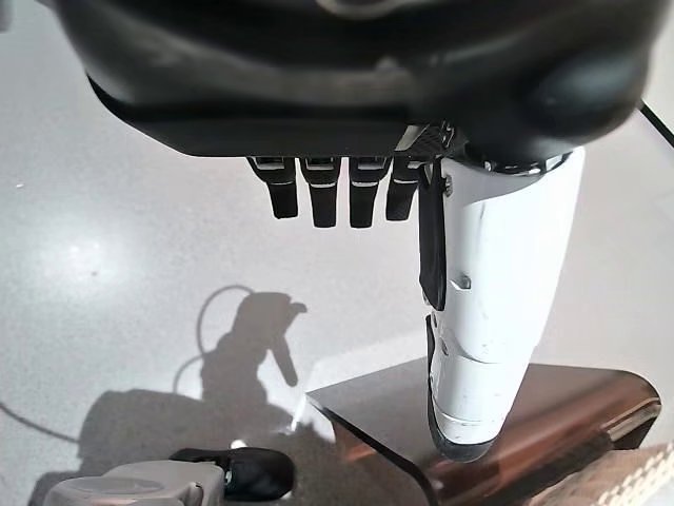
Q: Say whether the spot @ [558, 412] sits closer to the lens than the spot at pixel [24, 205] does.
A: Yep
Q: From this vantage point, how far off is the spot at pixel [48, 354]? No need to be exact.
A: 472 mm
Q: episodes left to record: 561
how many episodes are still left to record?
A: 561 episodes
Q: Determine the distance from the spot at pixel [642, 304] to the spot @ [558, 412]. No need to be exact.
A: 873 mm
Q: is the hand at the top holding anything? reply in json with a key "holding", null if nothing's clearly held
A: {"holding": null}
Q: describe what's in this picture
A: a black and white robot hand hangs over a pale, sunlit surface with a shiny brown object below it, another robot part at the bottom left and shadows on the surface.
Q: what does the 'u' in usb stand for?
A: universal
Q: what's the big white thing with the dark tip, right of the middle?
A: a robot thumb
